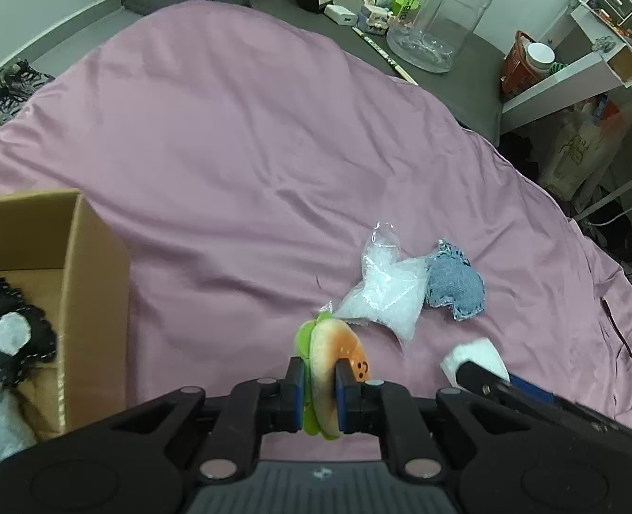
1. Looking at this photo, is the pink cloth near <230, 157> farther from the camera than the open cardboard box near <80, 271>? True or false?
True
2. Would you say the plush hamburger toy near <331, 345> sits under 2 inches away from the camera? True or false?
False
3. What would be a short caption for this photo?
Robot gripper holding a plush burger
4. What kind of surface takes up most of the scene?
A wrinkled pinkish-purple fabric cover
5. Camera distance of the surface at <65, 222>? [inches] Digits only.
5.8
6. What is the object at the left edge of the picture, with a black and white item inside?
It is an open cardboard box.
